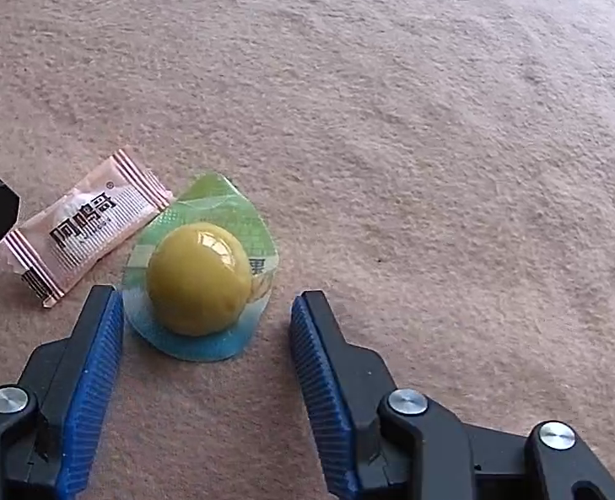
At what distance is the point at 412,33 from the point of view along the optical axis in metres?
0.20

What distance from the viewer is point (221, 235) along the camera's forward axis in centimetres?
12.2

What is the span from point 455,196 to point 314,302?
2.62 inches

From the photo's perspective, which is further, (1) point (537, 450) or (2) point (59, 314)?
(2) point (59, 314)

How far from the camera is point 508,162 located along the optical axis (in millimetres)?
167

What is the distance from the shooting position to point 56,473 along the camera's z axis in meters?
0.07

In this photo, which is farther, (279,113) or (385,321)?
(279,113)

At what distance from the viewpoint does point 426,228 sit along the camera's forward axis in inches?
5.94

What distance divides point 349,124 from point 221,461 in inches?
4.39

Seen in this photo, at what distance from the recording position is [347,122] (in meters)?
0.17

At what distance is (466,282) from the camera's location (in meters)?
0.14

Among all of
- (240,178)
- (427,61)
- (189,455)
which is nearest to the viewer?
(189,455)

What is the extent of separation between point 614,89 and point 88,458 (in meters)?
0.23

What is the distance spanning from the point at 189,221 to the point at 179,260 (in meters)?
0.02

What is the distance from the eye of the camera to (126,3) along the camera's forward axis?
19.4 cm

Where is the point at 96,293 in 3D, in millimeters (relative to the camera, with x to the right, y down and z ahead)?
(-47, 11, 110)

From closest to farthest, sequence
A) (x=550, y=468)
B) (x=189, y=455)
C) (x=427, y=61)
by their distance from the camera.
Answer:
(x=550, y=468) < (x=189, y=455) < (x=427, y=61)

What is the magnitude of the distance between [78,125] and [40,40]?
0.06 meters

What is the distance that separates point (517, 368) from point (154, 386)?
9.2 cm

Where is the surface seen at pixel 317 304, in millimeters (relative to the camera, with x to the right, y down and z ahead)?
(2, 12, 115)

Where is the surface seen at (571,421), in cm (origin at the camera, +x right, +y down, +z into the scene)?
(7.2, 4.7, 12.2)

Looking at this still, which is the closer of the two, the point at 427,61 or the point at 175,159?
the point at 175,159

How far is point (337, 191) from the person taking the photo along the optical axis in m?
0.15
